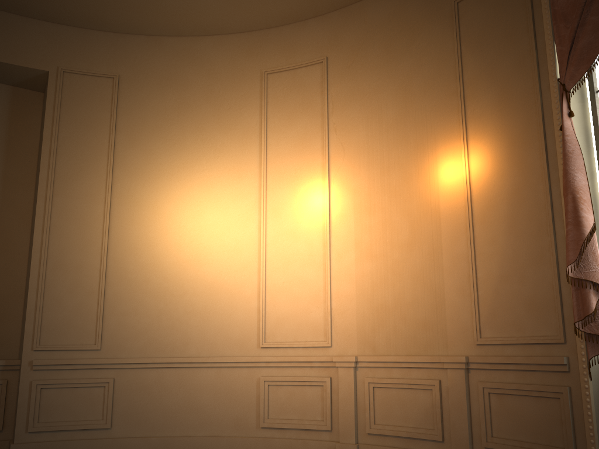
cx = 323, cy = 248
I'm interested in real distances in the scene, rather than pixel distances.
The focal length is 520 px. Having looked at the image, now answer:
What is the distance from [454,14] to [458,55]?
0.37 m

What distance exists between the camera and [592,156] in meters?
3.45

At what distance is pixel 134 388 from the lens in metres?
4.86

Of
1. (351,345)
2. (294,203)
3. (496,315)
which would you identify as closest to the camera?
(496,315)

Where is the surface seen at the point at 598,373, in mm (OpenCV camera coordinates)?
(1667, 758, 3149)

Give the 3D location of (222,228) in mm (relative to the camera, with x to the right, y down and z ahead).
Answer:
(-998, -194, 5134)

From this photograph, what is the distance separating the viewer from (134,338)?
16.2 ft

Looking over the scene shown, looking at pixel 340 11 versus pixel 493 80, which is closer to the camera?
pixel 493 80

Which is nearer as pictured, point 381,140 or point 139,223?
point 381,140

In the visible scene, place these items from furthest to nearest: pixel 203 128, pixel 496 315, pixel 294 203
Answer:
1. pixel 203 128
2. pixel 294 203
3. pixel 496 315

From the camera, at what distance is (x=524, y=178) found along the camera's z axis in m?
3.61

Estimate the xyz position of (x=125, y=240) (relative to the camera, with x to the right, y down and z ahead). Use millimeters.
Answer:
(-1948, -77, 5105)

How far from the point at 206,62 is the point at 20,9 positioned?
1.82 meters

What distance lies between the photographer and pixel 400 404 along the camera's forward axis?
4.18 metres

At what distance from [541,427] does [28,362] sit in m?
4.29

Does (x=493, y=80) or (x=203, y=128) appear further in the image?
(x=203, y=128)

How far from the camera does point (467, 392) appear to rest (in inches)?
148

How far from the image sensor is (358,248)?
4.62 metres

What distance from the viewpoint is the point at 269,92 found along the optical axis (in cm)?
531

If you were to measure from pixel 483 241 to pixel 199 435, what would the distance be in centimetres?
308

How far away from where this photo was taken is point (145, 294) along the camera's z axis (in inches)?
198

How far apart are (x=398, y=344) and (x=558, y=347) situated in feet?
4.35

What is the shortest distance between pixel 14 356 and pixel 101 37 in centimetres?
338
